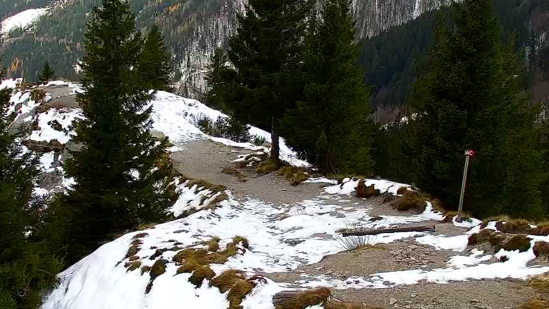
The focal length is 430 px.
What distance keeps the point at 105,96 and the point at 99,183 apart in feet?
10.2

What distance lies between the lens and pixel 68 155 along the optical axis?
94.9 ft

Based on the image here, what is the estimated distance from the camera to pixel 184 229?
13.2m

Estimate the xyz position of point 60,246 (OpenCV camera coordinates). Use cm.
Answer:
(-752, 324, 1448)

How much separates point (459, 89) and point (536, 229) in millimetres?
7977

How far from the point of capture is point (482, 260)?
32.3 ft

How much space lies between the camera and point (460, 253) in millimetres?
10473

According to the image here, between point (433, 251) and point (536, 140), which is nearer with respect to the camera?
point (433, 251)

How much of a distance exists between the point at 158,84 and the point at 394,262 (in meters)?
44.6

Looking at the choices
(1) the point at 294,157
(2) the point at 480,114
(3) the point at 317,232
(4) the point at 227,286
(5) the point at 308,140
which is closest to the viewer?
(4) the point at 227,286

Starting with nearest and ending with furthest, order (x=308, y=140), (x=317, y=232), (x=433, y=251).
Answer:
1. (x=433, y=251)
2. (x=317, y=232)
3. (x=308, y=140)

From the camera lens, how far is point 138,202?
15090 mm

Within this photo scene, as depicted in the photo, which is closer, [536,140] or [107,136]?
[107,136]

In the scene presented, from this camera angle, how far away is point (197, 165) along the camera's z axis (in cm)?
2582

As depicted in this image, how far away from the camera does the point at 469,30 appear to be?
1727 cm

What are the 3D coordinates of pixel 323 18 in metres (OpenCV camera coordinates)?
(2.25, -6.34, 20.50)

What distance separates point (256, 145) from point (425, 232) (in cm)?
2532

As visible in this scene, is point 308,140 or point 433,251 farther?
point 308,140

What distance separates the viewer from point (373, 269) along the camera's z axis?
978 cm

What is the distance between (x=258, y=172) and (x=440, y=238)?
38.7ft

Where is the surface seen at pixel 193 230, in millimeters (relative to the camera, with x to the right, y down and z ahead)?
(-2522, 2372, 13177)

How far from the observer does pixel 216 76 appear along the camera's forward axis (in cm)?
2165

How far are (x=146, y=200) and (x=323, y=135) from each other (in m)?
8.39
